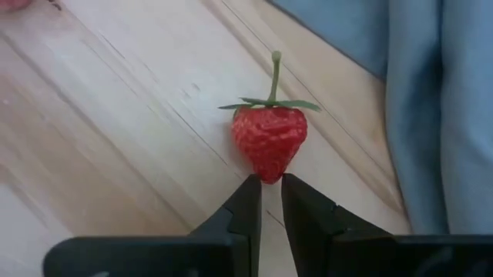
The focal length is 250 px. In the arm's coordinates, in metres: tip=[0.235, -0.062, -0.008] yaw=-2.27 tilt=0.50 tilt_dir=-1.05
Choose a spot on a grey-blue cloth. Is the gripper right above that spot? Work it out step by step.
Grey-blue cloth: at (439, 108)
Where the gripper would land: (271, 183)
Error right in the image ≈ 0.086 m
Error up in the image ≈ 0.037 m
Image right, in the arm's axes = (cos(yaw), sin(yaw)) = (cos(-2.27), sin(-2.27)) = (-0.644, -0.765)
Image up, in the arm's axes = (-sin(yaw), cos(yaw)) = (0.765, -0.644)
Move = error right · image right + error up · image up = 0.086 · (-0.644, -0.765) + 0.037 · (0.765, -0.644) = (-0.027, -0.090) m
Goal = tip + move = (0.235, -0.062) + (-0.027, -0.090) = (0.208, -0.152) m
Length of the move = √((-0.027)² + (-0.090)²) = 0.094 m
Lined up (within 0.02 m)? 0.094 ≥ 0.02, so no
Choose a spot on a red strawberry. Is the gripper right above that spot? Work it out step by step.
Red strawberry: at (269, 138)
Where the gripper would land: (271, 183)
Error right in the image ≈ -0.004 m
Error up in the image ≈ 0.019 m
Image right, in the arm's axes = (cos(yaw), sin(yaw)) = (cos(-2.27), sin(-2.27)) = (-0.644, -0.765)
Image up, in the arm's axes = (-sin(yaw), cos(yaw)) = (0.765, -0.644)
Move = error right · image right + error up · image up = -0.004 · (-0.644, -0.765) + 0.019 · (0.765, -0.644) = (0.017, -0.009) m
Goal = tip + move = (0.235, -0.062) + (0.017, -0.009) = (0.252, -0.071) m
Length of the move = √(0.017² + (-0.009)²) = 0.019 m
Lined up (within 0.02 m)? 0.019 < 0.02, so yes
